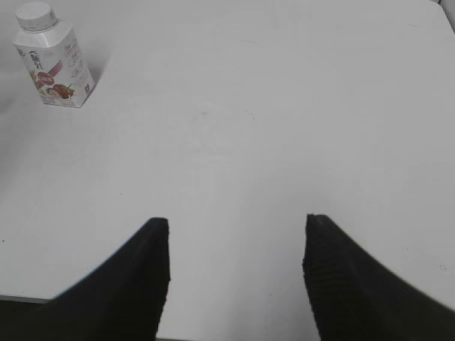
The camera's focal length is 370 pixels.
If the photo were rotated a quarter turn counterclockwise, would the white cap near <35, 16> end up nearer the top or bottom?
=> bottom
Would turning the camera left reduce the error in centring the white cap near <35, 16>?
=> yes
